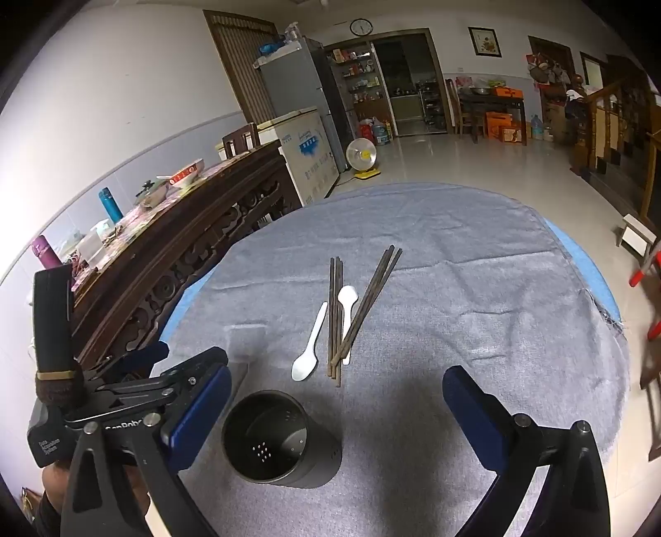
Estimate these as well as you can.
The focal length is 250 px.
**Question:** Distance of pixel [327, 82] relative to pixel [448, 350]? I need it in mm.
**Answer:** 3282 mm

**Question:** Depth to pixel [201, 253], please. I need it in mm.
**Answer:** 632 mm

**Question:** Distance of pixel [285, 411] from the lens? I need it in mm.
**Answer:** 232 mm

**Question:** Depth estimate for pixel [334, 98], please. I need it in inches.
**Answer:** 98.8 in

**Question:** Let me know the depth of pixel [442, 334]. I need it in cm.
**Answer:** 31.2 cm

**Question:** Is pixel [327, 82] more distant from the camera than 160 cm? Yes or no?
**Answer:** yes

